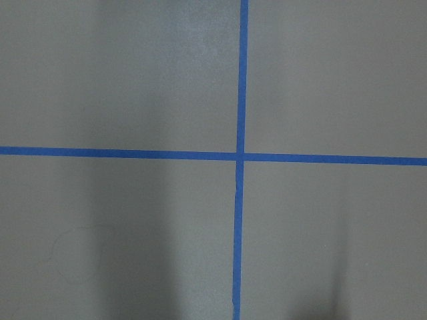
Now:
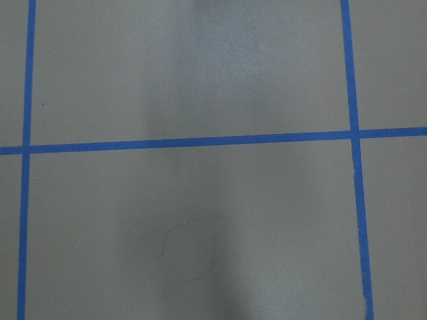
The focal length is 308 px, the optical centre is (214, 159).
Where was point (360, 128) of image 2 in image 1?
[245, 151]
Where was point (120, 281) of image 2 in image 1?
[8, 282]
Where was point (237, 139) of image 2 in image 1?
[130, 153]
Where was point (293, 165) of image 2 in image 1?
[181, 181]
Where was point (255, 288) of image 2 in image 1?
[137, 292]
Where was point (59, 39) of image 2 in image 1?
out of view
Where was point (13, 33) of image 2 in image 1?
out of view
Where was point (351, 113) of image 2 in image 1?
[238, 137]
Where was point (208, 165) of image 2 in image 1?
[101, 175]
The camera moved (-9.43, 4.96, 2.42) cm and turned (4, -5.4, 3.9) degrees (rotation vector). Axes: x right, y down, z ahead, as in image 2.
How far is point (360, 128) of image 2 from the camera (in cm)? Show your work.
In image 1: (245, 151)
Lens distortion: small
Without the rotation = (245, 151) rotated by (-4, 5.4, -3.9) degrees = (275, 169)
Disparity in x = 275 - 360 = -85 px
Pixels from centre = 275 - 214 = 61 px
Depth = (focal length × move right - pixels from centre × move ahead) / disparity = (308 × (-9.43) - 61 × 2.42) / (-85) = (-2904.44 - 147.62) / (-85) = -3052.06 / (-85) = 35.9 cm
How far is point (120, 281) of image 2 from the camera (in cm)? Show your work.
In image 1: (8, 282)
Lens distortion: small
Without the rotation = (8, 282) rotated by (-4, 5.4, -3.9) degrees = (51, 313)
Disparity in x = 51 - 120 = -69 px
Pixels from centre = 51 - 214 = -163 px
Depth = (focal length × move right - pixels from centre × move ahead) / disparity = (308 × (-9.43) - (-163) × 2.42) / (-69) = (-2904.44 - (-394.46)) / (-69) = -2509.98 / (-69) = 36.4 cm
